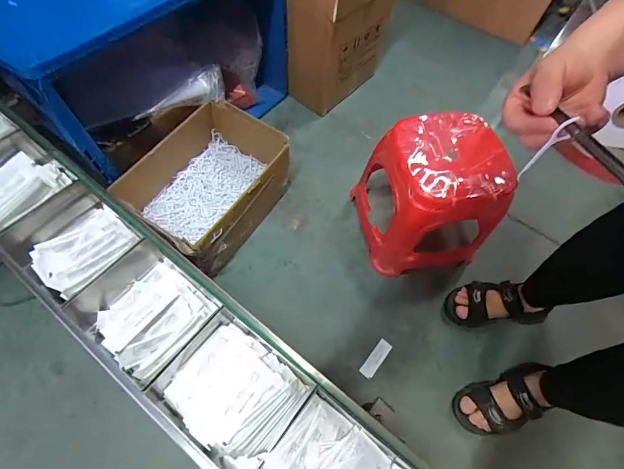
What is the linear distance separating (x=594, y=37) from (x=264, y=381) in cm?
48.7

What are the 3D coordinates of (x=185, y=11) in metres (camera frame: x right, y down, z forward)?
(-0.304, -0.534, 0.838)

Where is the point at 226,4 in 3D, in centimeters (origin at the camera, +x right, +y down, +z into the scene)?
(-21.6, -58.0, 88.2)

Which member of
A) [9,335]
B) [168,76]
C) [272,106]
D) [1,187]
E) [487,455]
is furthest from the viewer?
[272,106]

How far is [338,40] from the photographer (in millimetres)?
1002

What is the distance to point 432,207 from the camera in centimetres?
69.1

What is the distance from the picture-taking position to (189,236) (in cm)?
86.6

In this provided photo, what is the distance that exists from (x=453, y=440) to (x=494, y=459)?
8.7cm

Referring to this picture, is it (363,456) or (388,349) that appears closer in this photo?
(363,456)

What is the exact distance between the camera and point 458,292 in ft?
2.80

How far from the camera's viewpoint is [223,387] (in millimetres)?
418

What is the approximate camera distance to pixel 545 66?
0.31 meters

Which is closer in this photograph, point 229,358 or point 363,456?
point 363,456

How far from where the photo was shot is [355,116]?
3.855ft

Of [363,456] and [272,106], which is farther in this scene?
[272,106]

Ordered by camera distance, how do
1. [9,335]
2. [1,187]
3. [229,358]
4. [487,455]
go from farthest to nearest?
[9,335]
[487,455]
[1,187]
[229,358]

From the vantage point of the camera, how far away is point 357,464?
0.39 m

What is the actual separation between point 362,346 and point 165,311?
0.51 meters

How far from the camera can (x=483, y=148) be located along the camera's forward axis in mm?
732

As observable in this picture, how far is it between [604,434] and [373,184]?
74.5cm

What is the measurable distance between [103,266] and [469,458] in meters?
0.79

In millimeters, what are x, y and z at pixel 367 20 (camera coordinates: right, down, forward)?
(165, -631, 1032)

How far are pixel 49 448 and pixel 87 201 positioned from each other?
0.56 metres
